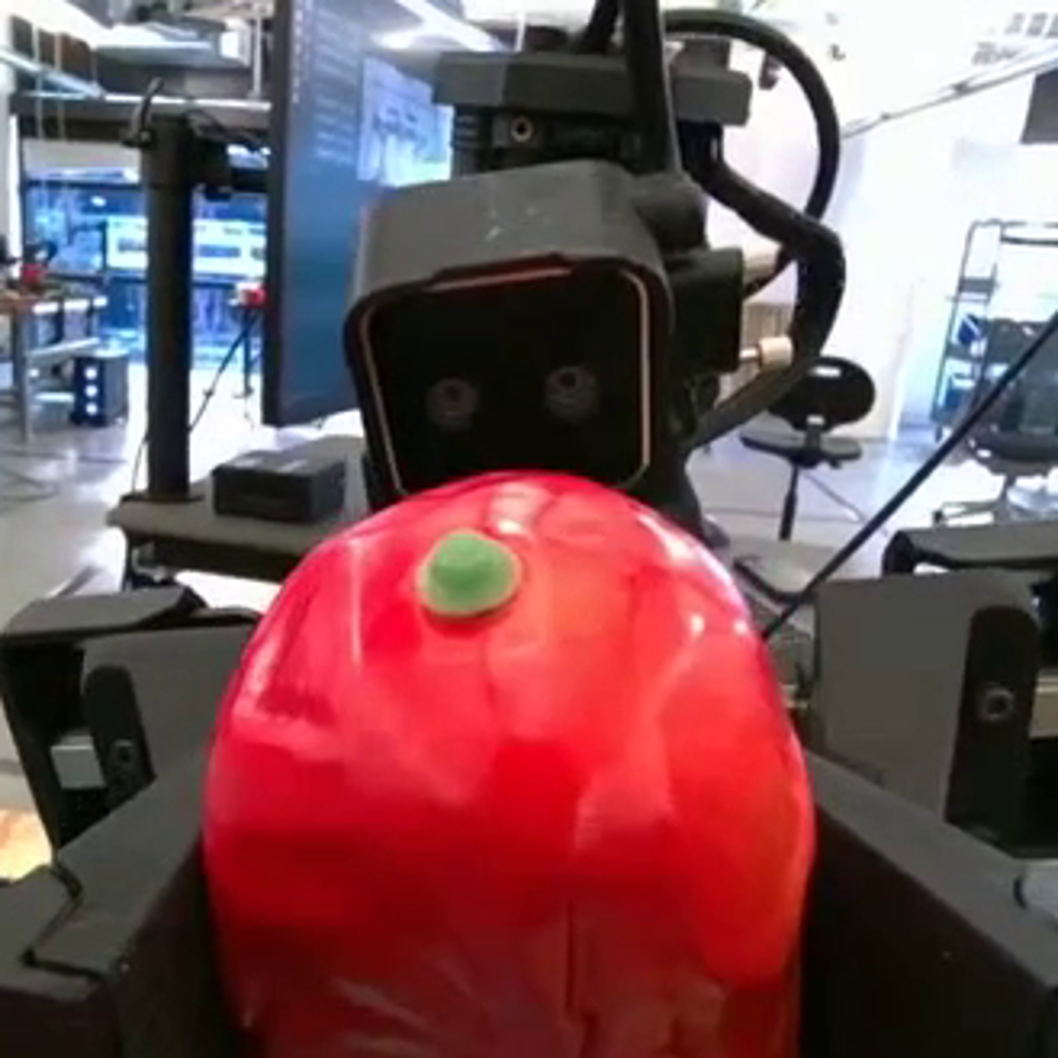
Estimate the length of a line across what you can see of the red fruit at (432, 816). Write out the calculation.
Real size: about 4.4 cm
Opposite edges: (207, 816), (808, 816)
Apparent size = 808 - 207 = 601 px
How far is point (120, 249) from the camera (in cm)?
559.5
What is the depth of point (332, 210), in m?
0.942
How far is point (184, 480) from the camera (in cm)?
115.2
